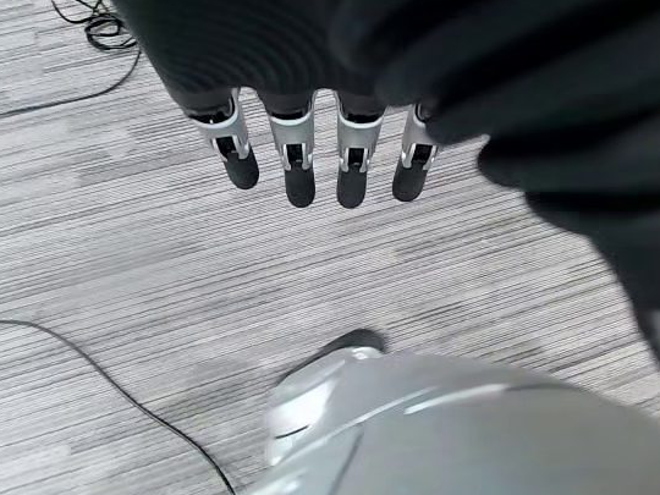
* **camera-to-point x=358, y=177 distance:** 18 centimeters
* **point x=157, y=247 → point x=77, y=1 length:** 58 centimeters
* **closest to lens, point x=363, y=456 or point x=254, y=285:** point x=363, y=456
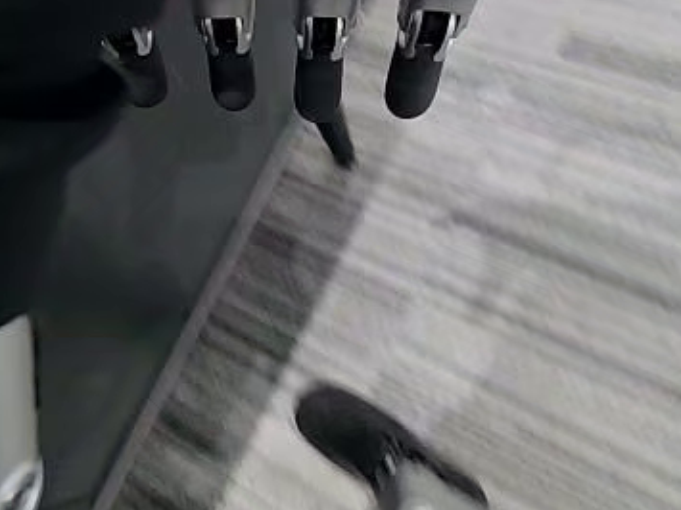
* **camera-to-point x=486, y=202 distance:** 60 centimeters
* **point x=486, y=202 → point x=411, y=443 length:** 24 centimeters
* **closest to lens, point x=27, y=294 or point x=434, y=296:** point x=27, y=294
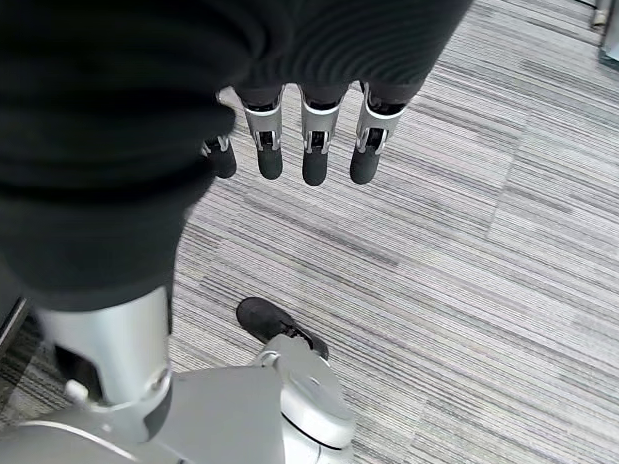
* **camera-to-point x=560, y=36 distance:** 69 centimeters
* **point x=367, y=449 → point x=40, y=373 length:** 58 centimeters
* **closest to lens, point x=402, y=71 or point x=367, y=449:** point x=402, y=71
